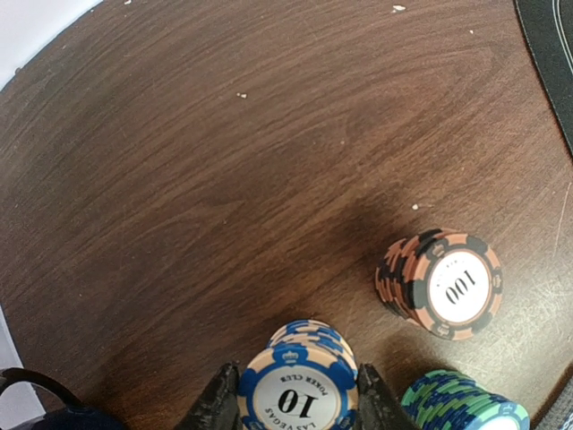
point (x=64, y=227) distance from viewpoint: 15.1 cm
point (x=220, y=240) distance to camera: 14.5 cm
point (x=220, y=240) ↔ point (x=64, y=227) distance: 10.7 cm
